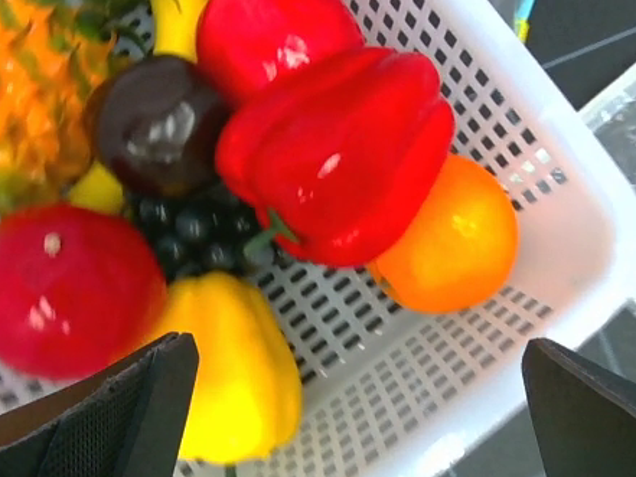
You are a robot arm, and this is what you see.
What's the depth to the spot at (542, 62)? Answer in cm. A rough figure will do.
32

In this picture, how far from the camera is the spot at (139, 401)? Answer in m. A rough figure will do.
0.11

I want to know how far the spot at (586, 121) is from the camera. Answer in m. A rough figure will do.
0.31

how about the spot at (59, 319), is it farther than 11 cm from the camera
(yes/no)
yes

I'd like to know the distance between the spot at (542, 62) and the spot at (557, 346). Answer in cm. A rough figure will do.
24

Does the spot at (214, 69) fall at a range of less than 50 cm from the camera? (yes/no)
yes

